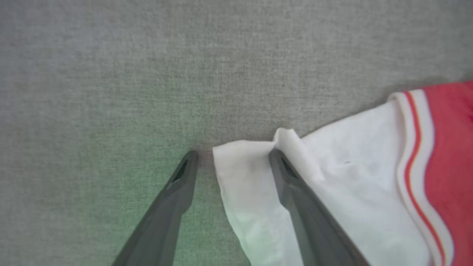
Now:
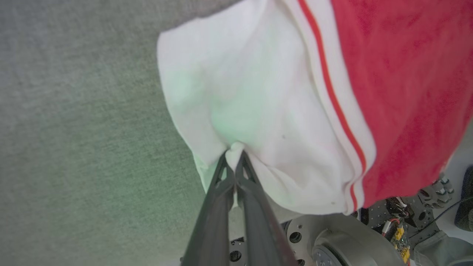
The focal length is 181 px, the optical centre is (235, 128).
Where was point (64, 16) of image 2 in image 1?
out of view
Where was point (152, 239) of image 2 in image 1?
out of view
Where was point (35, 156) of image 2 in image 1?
out of view
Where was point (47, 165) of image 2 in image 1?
out of view
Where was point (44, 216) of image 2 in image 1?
out of view
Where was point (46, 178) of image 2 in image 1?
out of view
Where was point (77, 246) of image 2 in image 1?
out of view
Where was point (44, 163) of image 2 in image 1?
out of view
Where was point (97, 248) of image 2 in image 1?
out of view
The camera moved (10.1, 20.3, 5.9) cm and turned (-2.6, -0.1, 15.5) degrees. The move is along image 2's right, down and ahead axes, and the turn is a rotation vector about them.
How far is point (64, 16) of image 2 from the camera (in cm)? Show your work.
In image 1: out of view, so can't triangulate
Depth by eye ≈ 7.3 cm
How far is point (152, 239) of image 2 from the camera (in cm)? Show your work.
In image 1: out of view, so can't triangulate
Depth by eye ≈ 11.6 cm
